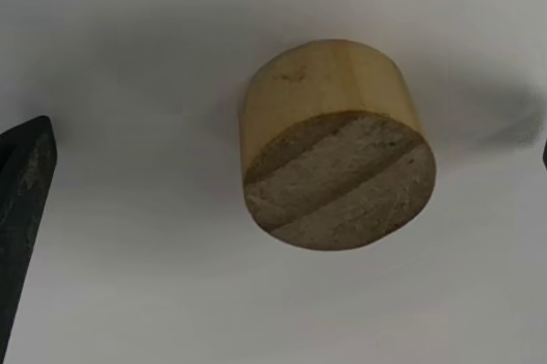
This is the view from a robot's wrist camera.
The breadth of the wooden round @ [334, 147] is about 3 cm.
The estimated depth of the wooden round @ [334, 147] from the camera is 11 cm.
